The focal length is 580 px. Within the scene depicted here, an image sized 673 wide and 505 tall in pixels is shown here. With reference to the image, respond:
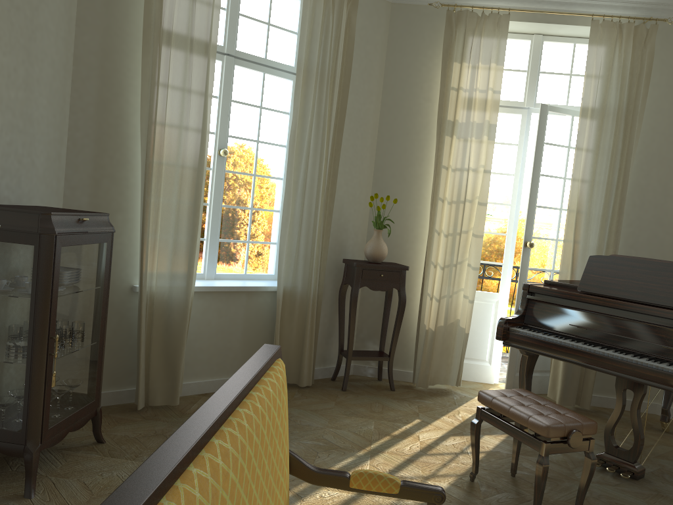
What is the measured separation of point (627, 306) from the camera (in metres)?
3.65

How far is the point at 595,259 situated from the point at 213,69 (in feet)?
9.76

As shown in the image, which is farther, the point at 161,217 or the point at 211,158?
the point at 211,158

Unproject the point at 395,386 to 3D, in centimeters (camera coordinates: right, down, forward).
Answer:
(54, 123, 534)

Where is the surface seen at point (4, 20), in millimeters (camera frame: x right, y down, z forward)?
(-1756, -1225, 3081)

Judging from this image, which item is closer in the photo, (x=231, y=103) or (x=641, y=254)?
(x=231, y=103)

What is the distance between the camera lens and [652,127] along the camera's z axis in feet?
17.0

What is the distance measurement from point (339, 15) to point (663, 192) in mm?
3252

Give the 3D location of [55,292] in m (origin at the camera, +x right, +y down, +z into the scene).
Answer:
(-1.37, 0.20, 2.85)

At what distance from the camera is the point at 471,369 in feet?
18.9

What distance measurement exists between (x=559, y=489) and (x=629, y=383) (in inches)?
34.8

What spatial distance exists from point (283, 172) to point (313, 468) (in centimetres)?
366

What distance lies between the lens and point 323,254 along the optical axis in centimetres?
501

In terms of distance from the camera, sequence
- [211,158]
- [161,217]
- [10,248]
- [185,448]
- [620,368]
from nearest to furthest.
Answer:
1. [185,448]
2. [10,248]
3. [620,368]
4. [161,217]
5. [211,158]

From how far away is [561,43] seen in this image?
218 inches

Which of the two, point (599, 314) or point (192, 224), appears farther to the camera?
point (192, 224)

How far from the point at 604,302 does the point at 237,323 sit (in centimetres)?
273

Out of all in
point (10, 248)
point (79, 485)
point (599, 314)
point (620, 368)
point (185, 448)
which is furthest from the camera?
point (599, 314)

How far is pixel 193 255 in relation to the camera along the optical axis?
4.12 m

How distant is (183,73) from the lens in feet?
13.2

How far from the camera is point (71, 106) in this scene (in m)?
3.76

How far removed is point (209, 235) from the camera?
4.80m

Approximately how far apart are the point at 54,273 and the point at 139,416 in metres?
1.55
